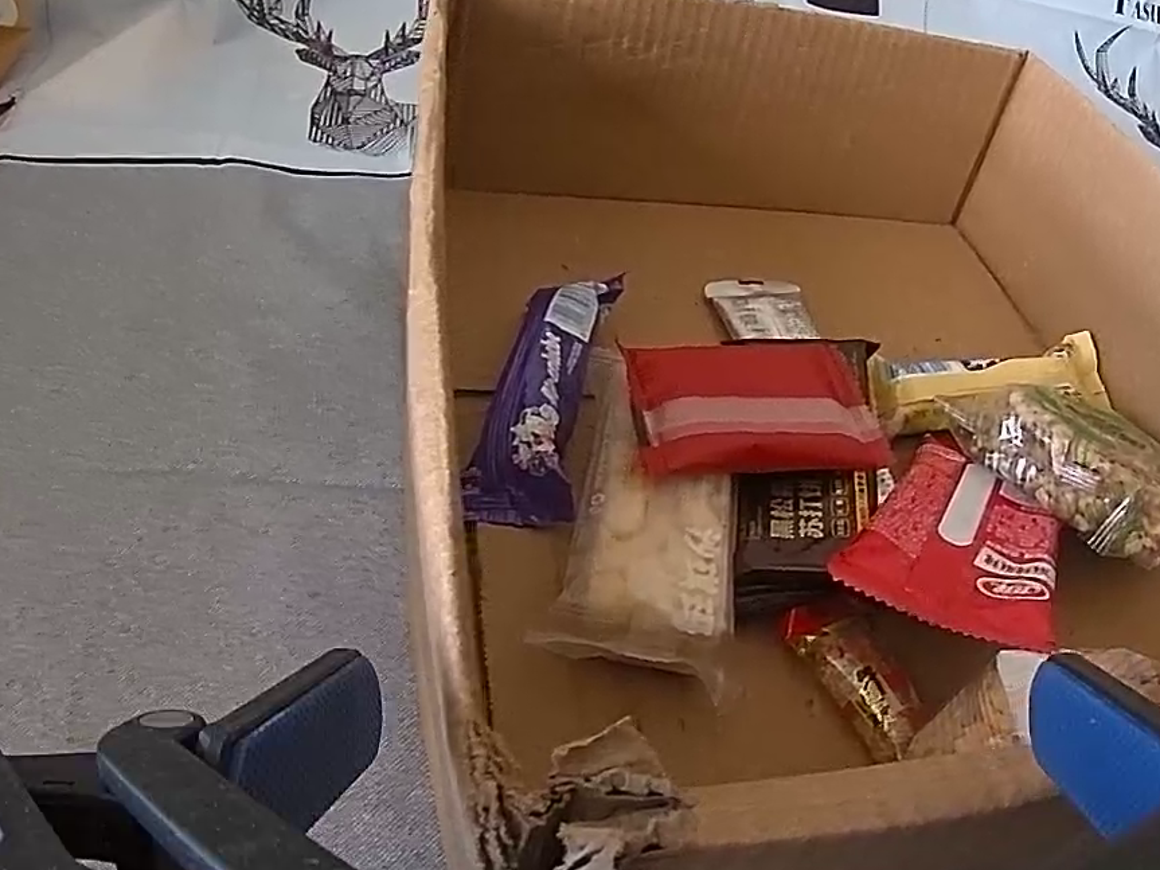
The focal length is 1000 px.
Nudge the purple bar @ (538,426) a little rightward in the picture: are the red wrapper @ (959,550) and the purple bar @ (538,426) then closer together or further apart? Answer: Closer together.
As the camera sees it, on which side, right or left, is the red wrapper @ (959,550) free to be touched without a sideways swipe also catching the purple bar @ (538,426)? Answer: Right.
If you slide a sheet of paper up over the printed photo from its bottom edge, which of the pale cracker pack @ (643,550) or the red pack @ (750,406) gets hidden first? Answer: The pale cracker pack.
